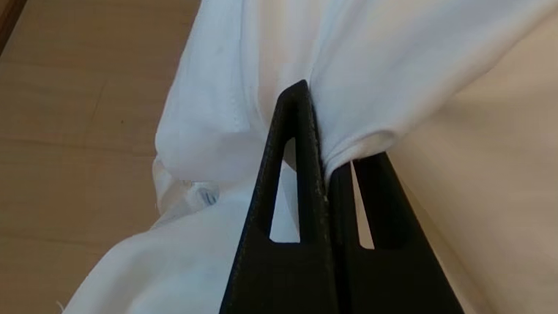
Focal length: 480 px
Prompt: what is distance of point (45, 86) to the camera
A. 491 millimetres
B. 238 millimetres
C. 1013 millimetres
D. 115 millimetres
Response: C.

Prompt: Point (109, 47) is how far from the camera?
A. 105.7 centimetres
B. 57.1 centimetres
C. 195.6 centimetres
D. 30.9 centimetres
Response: A.

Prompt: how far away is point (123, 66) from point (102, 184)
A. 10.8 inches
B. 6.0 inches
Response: A.

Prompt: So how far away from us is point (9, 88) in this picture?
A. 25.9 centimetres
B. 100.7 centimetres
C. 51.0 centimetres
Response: B.

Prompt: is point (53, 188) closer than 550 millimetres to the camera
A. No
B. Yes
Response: A.

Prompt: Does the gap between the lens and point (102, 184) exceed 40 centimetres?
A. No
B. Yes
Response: B.

